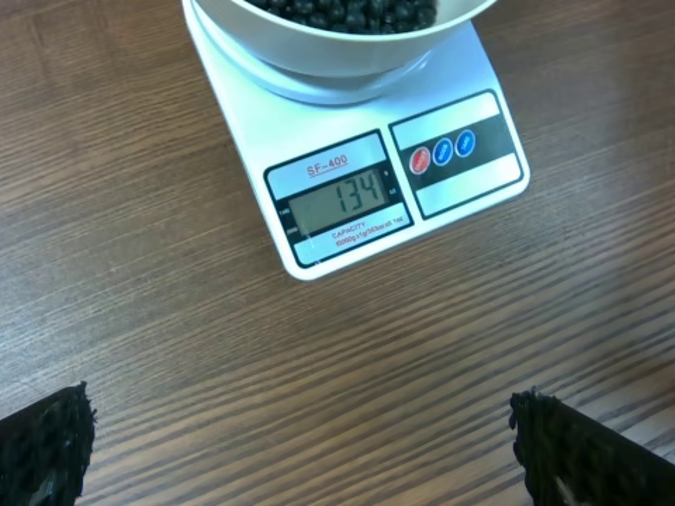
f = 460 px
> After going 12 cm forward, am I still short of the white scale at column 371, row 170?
yes
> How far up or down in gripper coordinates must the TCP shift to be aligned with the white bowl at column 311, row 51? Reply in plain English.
The gripper should go 6.5 cm up.
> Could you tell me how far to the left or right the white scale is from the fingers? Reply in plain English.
For the white scale: 3.1 cm to the right.
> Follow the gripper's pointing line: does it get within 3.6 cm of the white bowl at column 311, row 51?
no
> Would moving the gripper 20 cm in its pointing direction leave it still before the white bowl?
no
